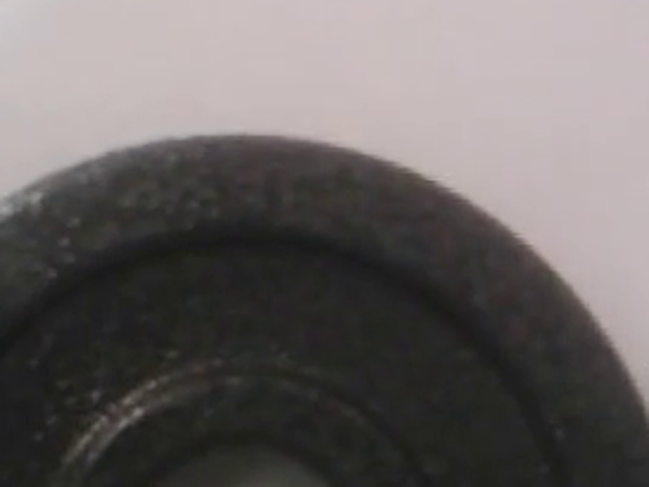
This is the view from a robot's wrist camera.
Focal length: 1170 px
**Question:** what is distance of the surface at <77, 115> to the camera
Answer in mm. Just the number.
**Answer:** 153

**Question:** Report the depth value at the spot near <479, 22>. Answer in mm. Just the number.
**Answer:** 162

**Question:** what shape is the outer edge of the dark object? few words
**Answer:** Round, like a disc

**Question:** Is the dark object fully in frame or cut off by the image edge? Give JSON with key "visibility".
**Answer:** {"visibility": "cut off"}

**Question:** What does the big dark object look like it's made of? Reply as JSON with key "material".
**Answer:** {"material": "metal"}

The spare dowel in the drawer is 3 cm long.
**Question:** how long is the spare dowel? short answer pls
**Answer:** 3 cm

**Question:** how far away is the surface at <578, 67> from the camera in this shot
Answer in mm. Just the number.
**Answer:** 161

